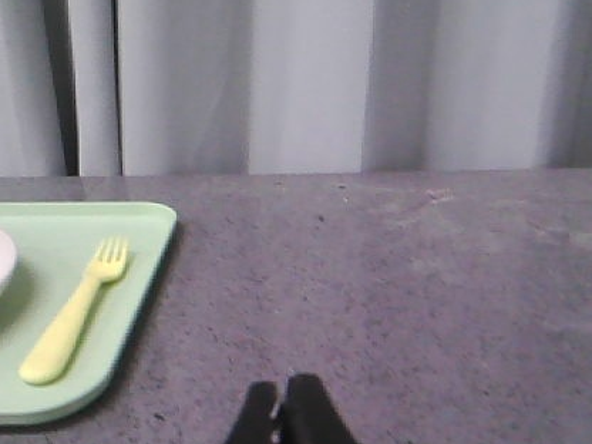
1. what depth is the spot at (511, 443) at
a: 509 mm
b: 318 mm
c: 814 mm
b: 318 mm
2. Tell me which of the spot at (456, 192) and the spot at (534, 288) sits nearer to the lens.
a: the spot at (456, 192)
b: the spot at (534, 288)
b: the spot at (534, 288)
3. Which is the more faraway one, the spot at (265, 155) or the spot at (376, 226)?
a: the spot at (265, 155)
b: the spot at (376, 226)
a: the spot at (265, 155)
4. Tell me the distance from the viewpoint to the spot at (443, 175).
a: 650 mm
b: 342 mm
a: 650 mm
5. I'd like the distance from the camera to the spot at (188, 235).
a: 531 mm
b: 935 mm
a: 531 mm
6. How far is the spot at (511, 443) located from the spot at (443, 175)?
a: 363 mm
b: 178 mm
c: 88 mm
a: 363 mm
